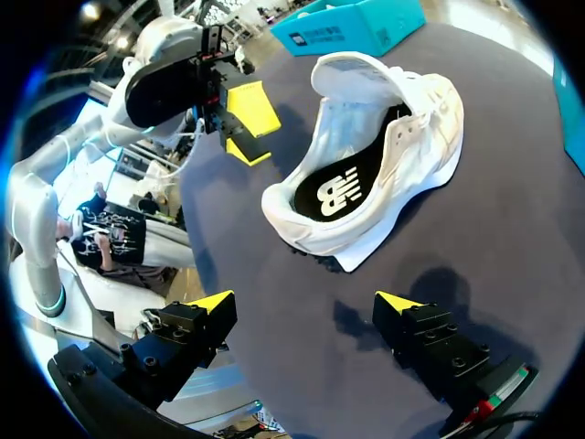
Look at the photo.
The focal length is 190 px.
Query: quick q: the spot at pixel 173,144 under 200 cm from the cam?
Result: no
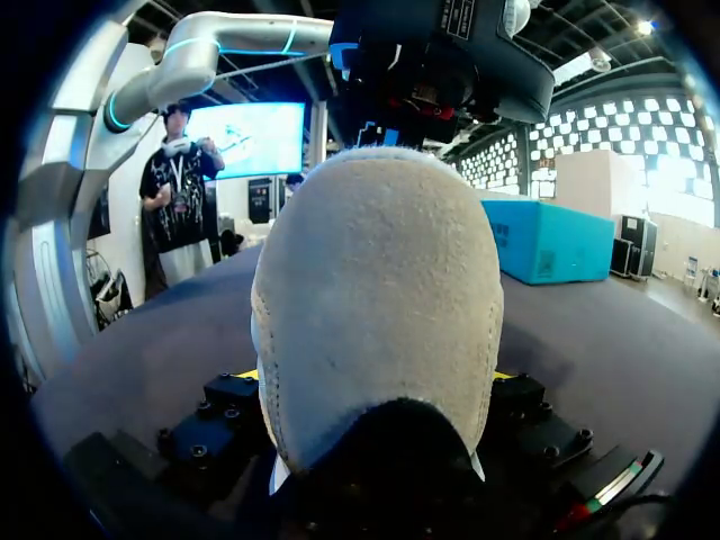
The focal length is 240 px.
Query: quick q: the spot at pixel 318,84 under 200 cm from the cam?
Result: no
